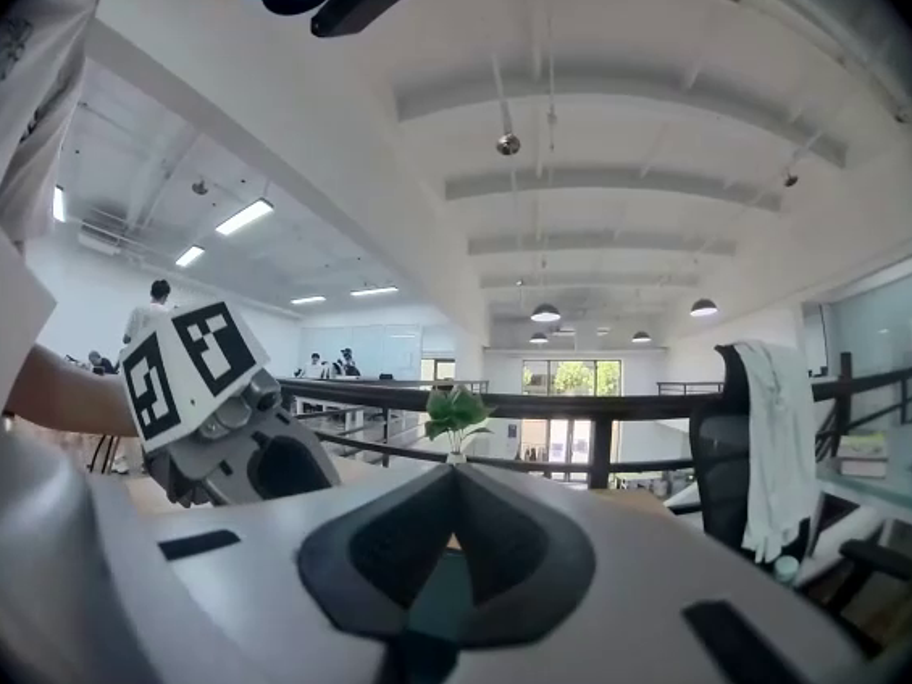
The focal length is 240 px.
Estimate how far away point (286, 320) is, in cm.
570.7
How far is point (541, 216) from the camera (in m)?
3.49
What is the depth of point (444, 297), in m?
3.42
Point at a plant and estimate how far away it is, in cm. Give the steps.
Position in the image: (452, 412)
Opposite edges: (430, 419), (485, 419)
Size in pixels = 485 - 430 = 55 px
Actual size ≈ 12.5 cm
Distance = focal length × actual size / size in pixels = 240 × 12.5 / 55 = 54.5 cm
